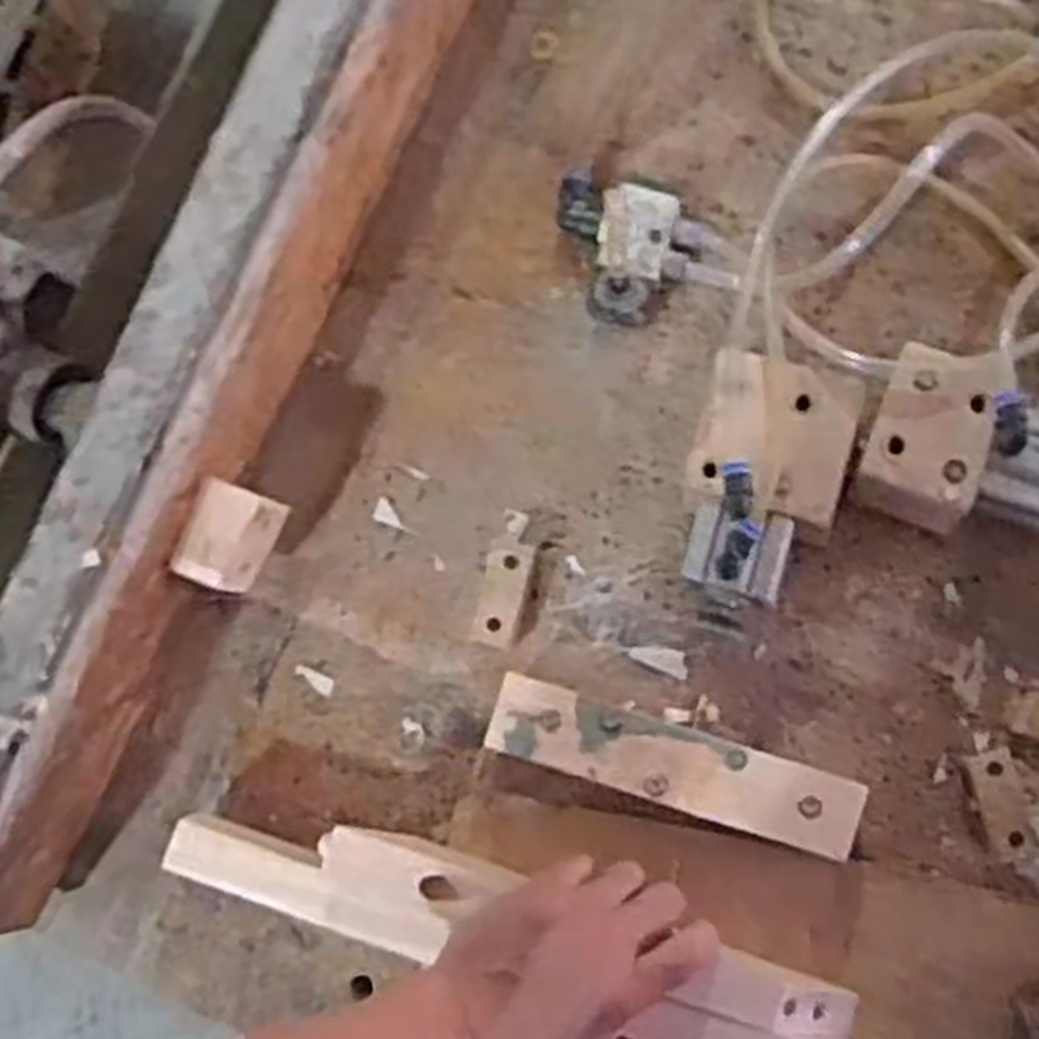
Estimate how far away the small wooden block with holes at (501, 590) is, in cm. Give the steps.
Edges: (516, 545), (494, 647)
Real size ≈ 6.2 cm
Apparent size = √((516 - 494)² + (647 - 545)²) = 104 px
Focal length ≈ 1200 px
Depth = focal length · real size / apparent size = 1200 · 6.2 / 104 = 71.5 cm
